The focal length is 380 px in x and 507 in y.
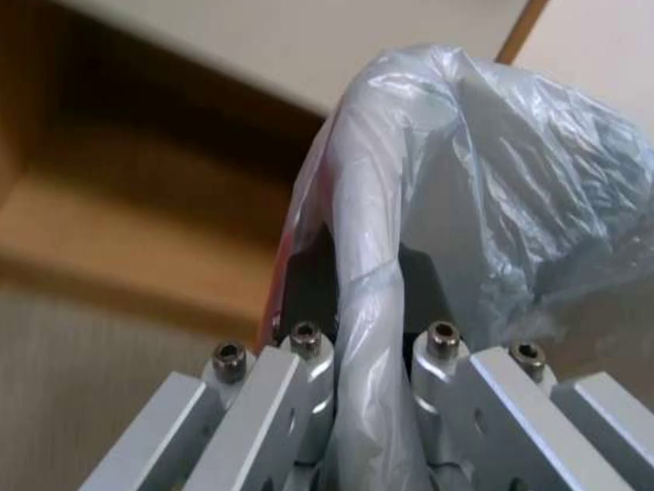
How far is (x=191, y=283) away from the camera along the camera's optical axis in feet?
1.360

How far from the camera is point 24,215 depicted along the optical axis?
0.368 meters

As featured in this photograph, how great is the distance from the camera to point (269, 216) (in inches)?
20.60

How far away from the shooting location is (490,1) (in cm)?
25.4

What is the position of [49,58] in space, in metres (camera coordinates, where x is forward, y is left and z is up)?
(0.402, 0.303, 0.153)

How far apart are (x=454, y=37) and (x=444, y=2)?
0.022 m

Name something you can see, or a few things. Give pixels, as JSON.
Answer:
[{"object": "bag", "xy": [490, 168]}]

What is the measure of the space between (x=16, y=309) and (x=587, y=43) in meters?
0.885

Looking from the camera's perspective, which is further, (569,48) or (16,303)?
(569,48)

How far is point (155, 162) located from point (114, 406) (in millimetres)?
228

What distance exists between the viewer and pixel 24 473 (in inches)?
12.66

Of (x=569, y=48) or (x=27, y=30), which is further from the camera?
(x=569, y=48)

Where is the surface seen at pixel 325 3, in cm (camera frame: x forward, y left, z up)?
(25.0, 0.1, 12.0)

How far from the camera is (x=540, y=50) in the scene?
664mm

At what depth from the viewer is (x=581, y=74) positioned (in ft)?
2.282

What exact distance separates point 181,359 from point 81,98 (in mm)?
292

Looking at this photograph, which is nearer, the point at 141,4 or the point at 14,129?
the point at 141,4

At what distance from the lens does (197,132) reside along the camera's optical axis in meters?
0.551
